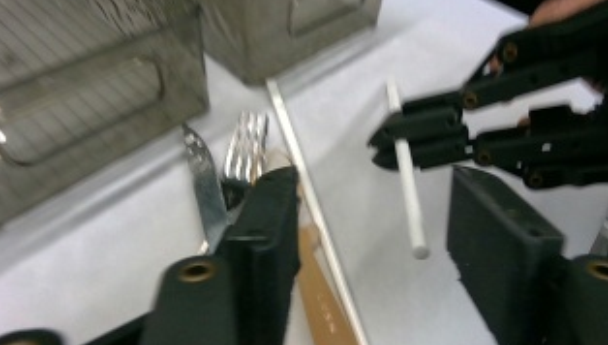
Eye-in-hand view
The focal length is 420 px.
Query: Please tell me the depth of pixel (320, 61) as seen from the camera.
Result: 34.1 cm
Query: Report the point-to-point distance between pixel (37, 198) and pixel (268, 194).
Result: 19.5 cm
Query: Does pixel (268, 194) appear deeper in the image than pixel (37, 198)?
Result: No
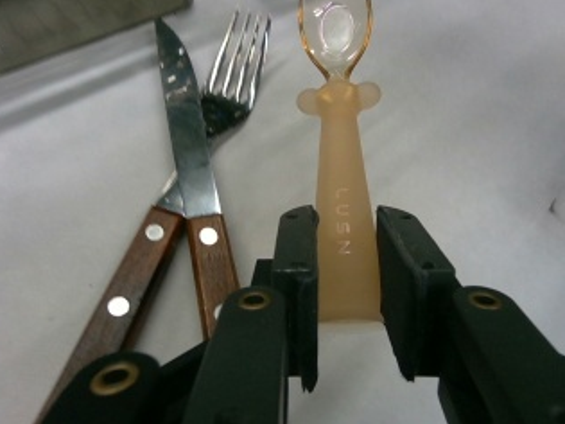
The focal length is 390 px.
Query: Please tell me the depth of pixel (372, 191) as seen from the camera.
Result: 17.0 cm
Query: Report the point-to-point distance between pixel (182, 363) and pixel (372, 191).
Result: 12.3 cm
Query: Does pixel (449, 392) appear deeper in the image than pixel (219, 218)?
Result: No
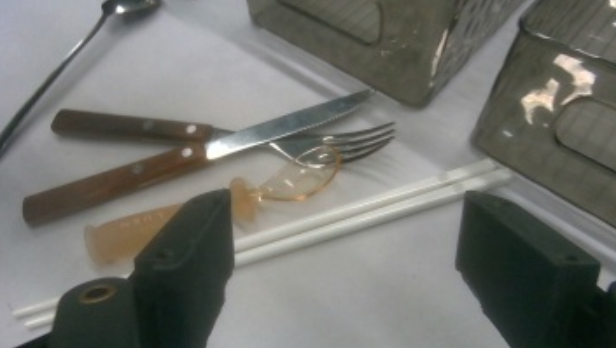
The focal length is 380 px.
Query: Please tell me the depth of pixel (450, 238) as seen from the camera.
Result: 18.7 cm
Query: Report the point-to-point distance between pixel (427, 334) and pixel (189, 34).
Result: 25.7 cm
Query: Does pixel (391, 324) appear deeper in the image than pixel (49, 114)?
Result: No
